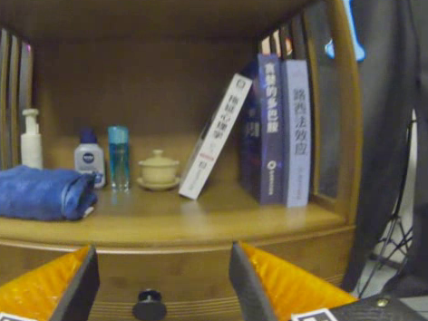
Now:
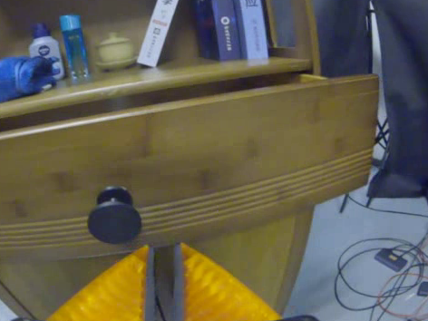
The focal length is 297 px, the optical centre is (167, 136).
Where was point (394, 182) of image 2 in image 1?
[409, 283]
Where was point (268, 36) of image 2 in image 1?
[311, 181]
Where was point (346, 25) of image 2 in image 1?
[387, 142]
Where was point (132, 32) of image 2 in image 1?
[178, 150]
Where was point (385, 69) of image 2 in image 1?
[419, 178]
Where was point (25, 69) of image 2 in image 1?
[72, 196]
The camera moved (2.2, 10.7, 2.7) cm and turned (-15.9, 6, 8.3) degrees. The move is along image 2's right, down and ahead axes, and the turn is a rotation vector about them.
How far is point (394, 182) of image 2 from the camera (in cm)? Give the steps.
Match in image 1: (409, 283)
Lens distortion: too large to triangulate
Estimated depth ≈ 104.9 cm
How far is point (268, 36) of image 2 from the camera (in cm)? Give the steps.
Match in image 1: (311, 181)
Lens distortion: too large to triangulate
Estimated depth ≈ 42.1 cm
